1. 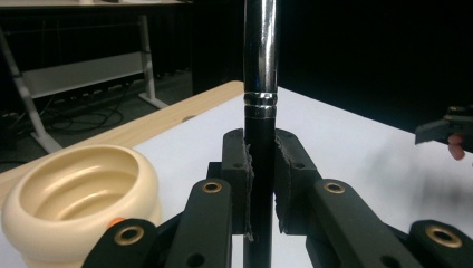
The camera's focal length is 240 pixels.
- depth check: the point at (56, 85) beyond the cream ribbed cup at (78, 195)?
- Yes
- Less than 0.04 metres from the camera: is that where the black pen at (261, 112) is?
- No
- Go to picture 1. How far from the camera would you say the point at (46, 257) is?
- Maybe 0.156 metres.
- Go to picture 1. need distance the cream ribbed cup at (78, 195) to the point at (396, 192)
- ~0.395 metres
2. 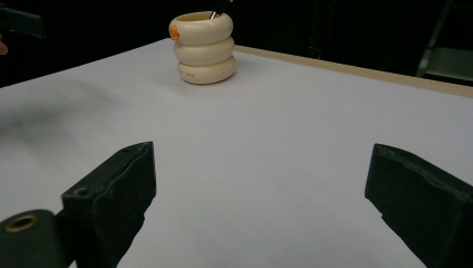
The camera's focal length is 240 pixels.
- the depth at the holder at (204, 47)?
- Around 0.370 metres.
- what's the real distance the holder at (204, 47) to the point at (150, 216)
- I'd say 0.263 metres.
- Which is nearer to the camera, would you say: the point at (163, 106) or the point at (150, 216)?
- It looks like the point at (150, 216) is nearer.
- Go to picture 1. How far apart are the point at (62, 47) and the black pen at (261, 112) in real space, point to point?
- Best guess: 1.694 metres.
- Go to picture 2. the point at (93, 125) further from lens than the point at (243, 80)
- No
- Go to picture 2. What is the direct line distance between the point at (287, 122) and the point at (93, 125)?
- Somewhere around 0.258 metres.
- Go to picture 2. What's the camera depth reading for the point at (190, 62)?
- That's 0.384 metres.
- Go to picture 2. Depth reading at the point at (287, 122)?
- Close to 0.299 metres.
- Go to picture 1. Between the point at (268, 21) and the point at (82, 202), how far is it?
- Roughly 0.249 metres.
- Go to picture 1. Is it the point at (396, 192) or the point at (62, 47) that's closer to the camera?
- The point at (396, 192), I think.
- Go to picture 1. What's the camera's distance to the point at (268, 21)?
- I'd say 0.083 metres.
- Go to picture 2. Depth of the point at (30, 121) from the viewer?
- 0.356 metres, roughly.
